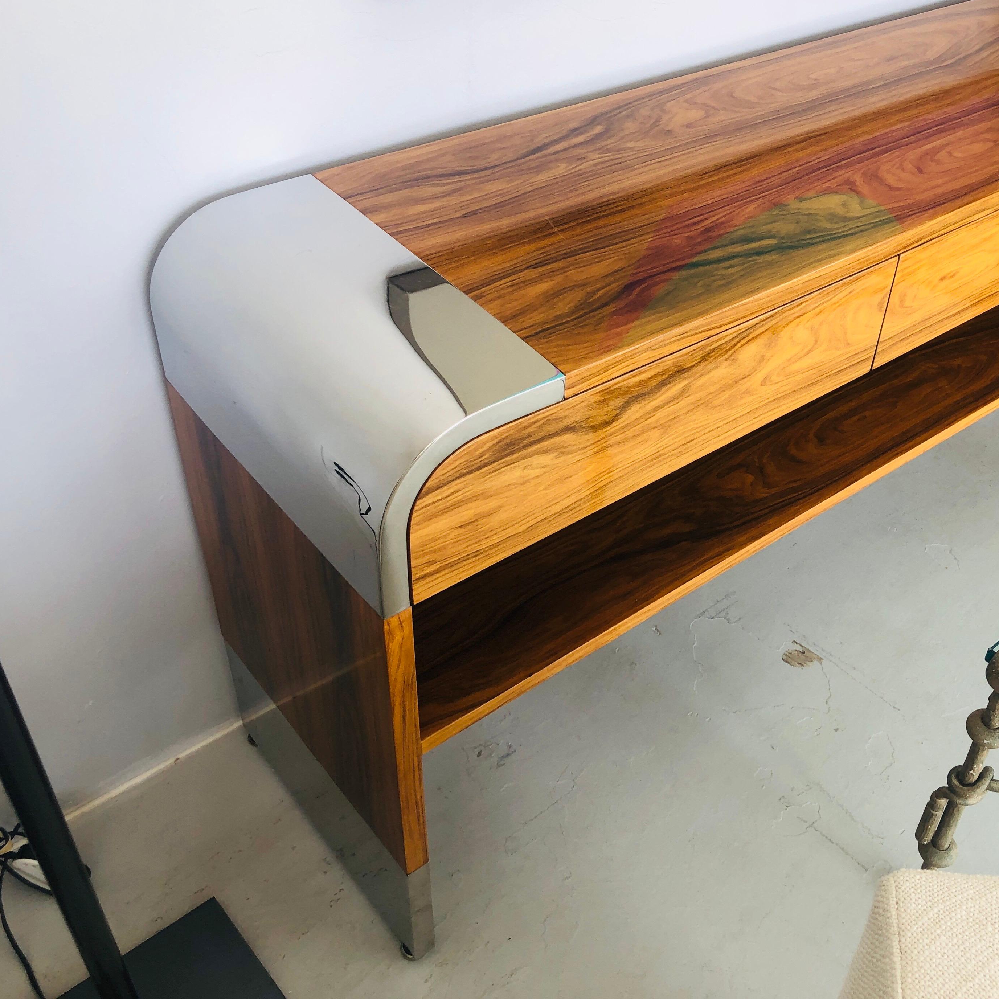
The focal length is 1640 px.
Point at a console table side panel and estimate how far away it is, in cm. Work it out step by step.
Pixel: (311, 644)
Edge pixels: (168, 391), (425, 862)
Apparent span = sqrt((425 - 168)**2 + (862 - 391)**2) = 537 px
True span ~ 59.4 cm
Distance from the camera = focal length * true span / apparent span = 1640 * 59.4 / 537 = 181.4 cm
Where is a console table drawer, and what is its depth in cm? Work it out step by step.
Pixel: (637, 429)
Edge pixels: (410, 547), (885, 298)
Apparent span = sqrt((885 - 410)**2 + (547 - 298)**2) = 536 px
True span ~ 56.4 cm
Distance from the camera = focal length * true span / apparent span = 1640 * 56.4 / 536 = 172.6 cm
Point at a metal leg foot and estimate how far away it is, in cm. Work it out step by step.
Pixel: (339, 821)
Edge pixels: (229, 650), (432, 949)
Apparent span = sqrt((432 - 229)**2 + (949 - 650)**2) = 361 px
True span ~ 44.6 cm
Distance from the camera = focal length * true span / apparent span = 1640 * 44.6 / 361 = 202.6 cm
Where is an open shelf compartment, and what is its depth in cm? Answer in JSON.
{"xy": [792, 468], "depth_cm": 215.0}
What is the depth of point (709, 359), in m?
1.76
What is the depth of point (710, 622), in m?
2.42
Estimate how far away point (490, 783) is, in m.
2.16
